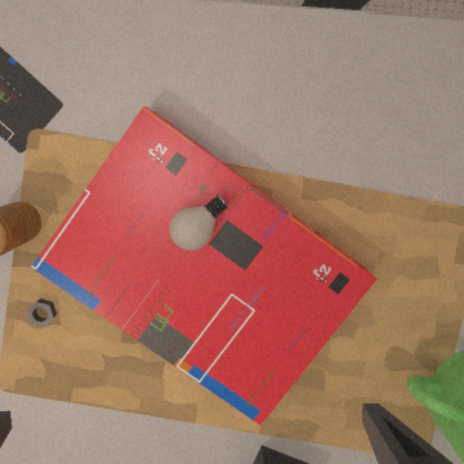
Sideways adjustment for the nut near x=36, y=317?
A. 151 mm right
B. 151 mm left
B
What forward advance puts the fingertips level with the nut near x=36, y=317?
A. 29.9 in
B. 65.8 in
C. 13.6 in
C
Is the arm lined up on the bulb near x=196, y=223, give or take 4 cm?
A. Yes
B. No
A
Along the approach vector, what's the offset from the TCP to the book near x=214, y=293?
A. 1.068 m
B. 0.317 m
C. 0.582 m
B
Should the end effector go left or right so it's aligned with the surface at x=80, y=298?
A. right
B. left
B
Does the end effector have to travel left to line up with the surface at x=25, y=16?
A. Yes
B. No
A
